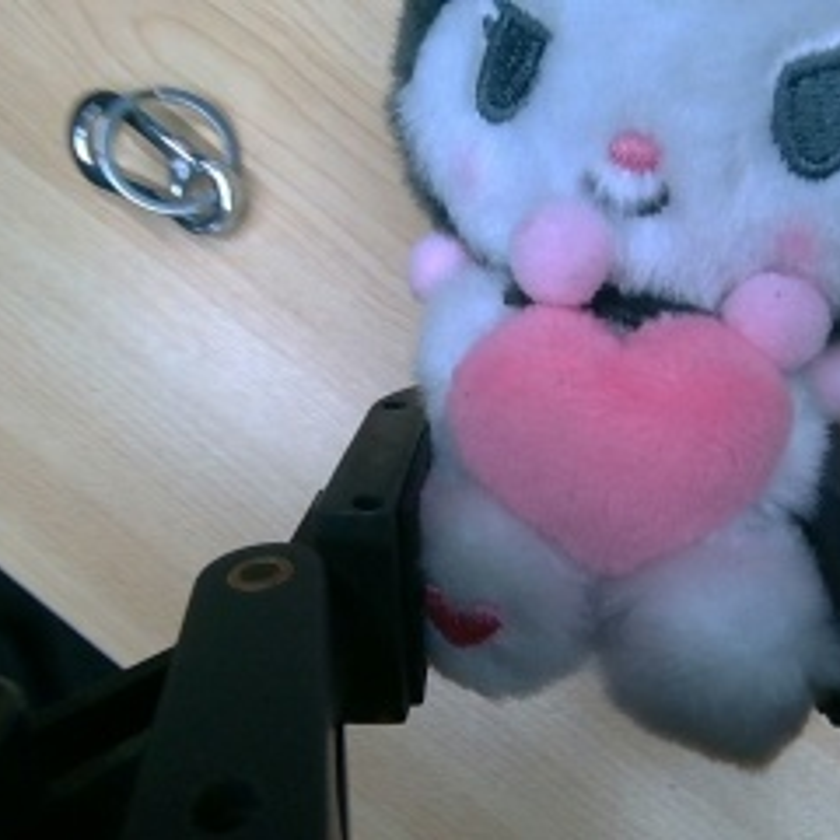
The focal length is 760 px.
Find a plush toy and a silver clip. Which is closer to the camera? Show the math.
Plush toy: pixel (719, 173), depth ~ 5.9 cm
Silver clip: pixel (197, 197), depth ~ 17.9 cm
Depths: 5.9 < 17.9
Closer: plush toy
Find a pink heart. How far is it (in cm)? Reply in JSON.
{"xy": [621, 428], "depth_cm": 5.8}
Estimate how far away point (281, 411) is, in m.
0.18
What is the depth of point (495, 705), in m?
0.18
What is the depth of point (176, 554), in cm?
19.1
